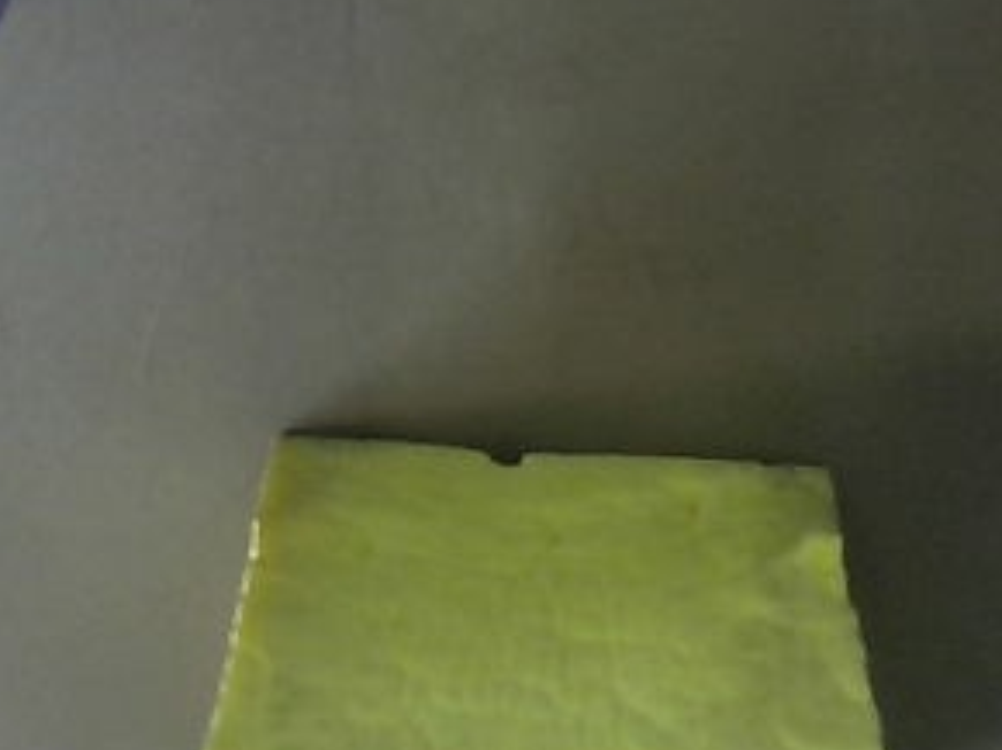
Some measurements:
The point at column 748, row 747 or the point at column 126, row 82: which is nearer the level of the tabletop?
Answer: point at column 126, row 82
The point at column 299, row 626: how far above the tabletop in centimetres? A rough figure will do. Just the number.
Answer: 3
